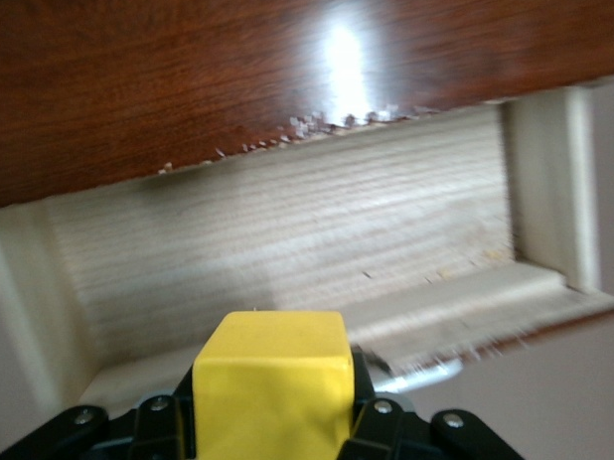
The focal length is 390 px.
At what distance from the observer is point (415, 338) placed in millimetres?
220

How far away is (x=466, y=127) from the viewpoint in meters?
0.253

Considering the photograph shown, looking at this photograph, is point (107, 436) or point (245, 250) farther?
point (245, 250)

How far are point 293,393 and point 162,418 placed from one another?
1.51 inches

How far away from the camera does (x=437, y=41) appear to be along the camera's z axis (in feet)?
0.522

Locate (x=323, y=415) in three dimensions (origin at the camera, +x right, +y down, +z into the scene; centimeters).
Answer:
(0.5, 5.7, 11.7)

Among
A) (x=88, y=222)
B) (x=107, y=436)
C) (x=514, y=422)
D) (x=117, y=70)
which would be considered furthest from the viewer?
(x=514, y=422)

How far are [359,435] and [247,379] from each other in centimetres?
3.7

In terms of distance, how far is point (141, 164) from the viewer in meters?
0.150

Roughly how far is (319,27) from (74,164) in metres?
0.109

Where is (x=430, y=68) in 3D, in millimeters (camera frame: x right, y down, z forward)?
(52, -68, 160)

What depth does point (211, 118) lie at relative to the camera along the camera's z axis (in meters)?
0.151

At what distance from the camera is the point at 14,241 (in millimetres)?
195

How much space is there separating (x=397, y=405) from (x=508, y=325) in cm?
13.6

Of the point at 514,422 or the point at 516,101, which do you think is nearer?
the point at 516,101

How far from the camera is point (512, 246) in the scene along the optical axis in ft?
0.890

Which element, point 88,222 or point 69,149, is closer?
point 69,149

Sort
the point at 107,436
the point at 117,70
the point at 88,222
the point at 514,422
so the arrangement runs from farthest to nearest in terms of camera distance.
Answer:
the point at 514,422 > the point at 88,222 > the point at 117,70 > the point at 107,436

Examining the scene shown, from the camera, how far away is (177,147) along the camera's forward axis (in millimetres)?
151

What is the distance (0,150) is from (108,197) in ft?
0.279

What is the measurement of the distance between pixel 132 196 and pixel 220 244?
0.059 metres

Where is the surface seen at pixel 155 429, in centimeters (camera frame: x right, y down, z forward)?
(-4.1, 5.4, 10.4)

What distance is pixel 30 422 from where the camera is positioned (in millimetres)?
239
